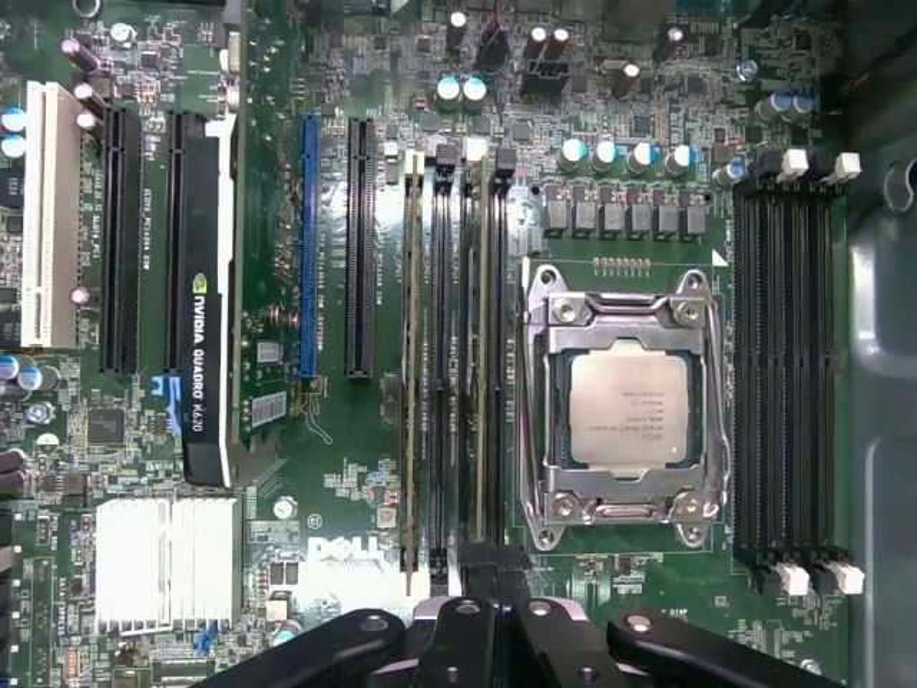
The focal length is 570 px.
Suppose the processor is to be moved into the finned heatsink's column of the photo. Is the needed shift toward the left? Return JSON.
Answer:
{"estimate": "yes"}
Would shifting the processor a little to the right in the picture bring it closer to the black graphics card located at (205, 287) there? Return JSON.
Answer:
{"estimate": "no"}
